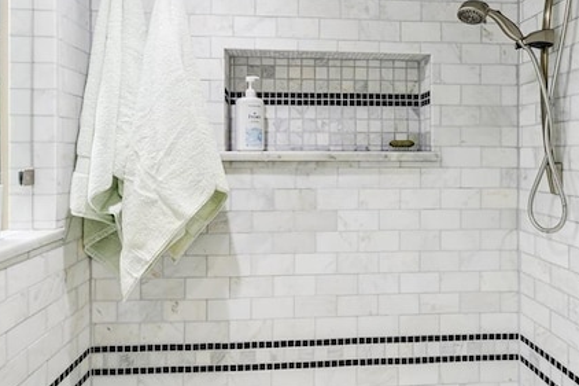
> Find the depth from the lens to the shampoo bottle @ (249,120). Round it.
1.7 metres
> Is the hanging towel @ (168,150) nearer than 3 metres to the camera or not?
yes
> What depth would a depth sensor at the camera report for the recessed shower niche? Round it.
1.9 metres
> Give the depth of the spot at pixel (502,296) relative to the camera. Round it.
1.8 metres
